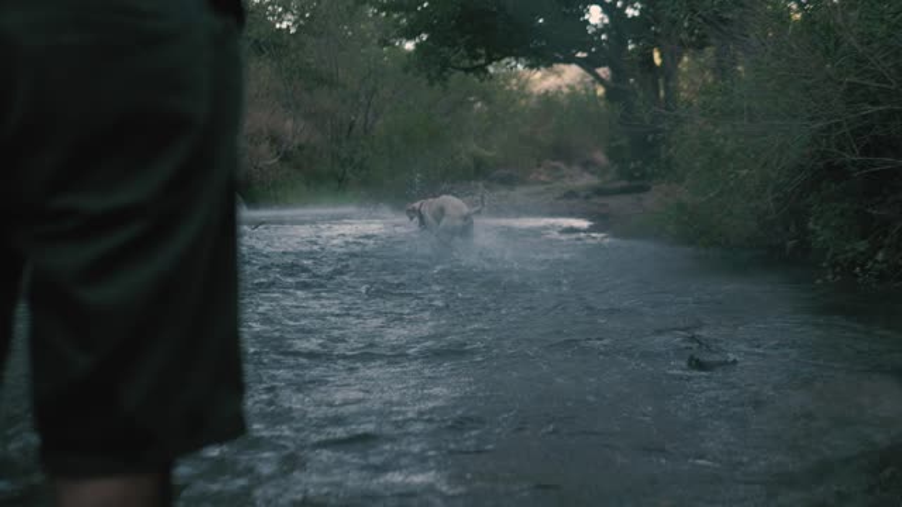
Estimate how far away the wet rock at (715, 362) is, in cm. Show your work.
Endpoints: (686, 361), (737, 364)
Actual span ≈ 28.6 cm
Span in pixels = √((737 − 686)² + (364 − 361)²) = 51 px
Focal length ≈ 820 px
Depth = focal length × actual span ÷ span in pixels = 820 × 28.6 ÷ 51 = 459.8 cm
